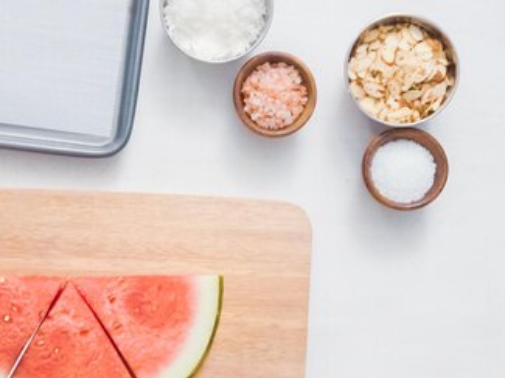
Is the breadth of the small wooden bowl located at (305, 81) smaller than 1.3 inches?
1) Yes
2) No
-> 2
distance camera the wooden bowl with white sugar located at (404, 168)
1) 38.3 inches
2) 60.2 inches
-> 1
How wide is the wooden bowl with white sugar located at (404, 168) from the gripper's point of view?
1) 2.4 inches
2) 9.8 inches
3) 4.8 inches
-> 1
